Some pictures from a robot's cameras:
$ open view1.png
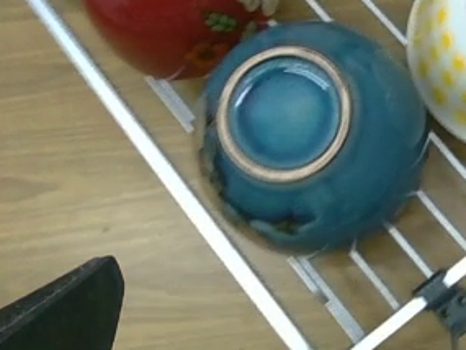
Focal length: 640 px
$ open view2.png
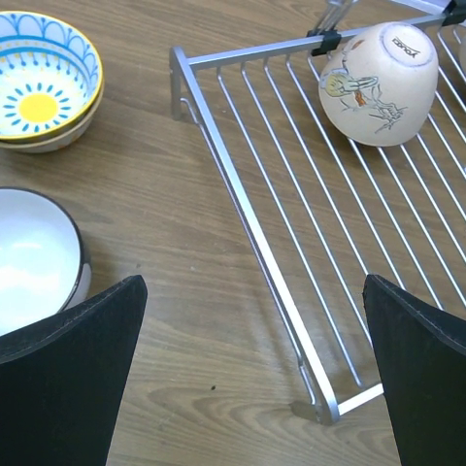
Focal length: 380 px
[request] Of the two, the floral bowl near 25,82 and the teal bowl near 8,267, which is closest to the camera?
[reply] teal bowl
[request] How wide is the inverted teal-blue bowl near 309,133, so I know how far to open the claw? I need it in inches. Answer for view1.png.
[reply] 4
